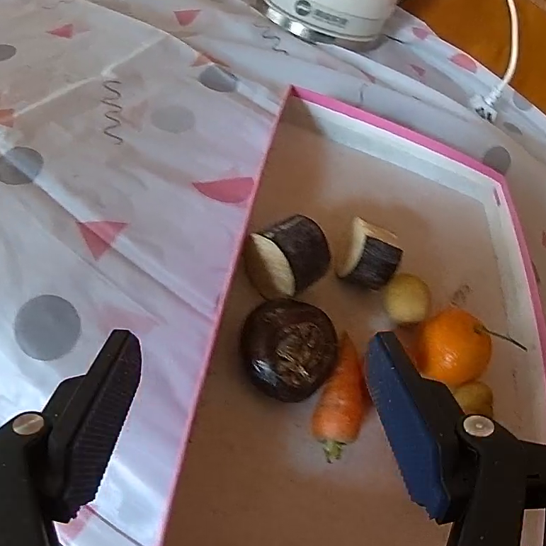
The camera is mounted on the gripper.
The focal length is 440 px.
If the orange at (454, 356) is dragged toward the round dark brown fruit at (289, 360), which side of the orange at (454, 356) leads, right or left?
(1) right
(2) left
2
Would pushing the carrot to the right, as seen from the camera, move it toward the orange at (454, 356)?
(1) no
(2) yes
2
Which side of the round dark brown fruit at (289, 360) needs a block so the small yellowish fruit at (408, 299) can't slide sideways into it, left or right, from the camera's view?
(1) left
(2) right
2
